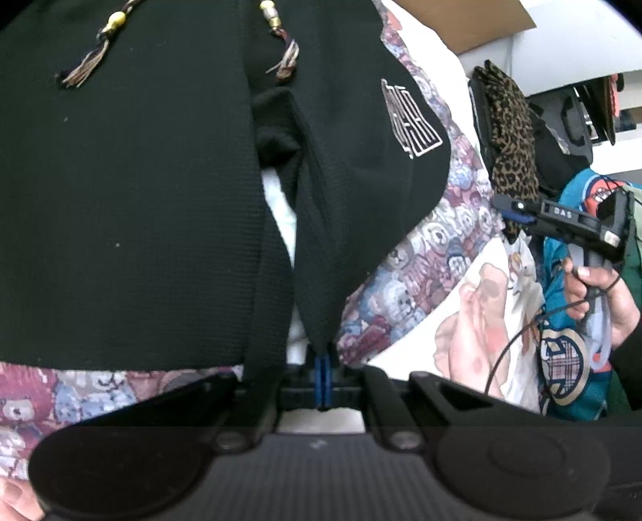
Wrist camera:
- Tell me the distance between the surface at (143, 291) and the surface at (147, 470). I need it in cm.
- 7.8 cm
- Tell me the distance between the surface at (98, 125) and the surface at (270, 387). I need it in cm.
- 13.5 cm
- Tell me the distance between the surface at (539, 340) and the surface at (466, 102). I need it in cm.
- 45.4 cm
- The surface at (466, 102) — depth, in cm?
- 36.2 cm
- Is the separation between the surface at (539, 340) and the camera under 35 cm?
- no
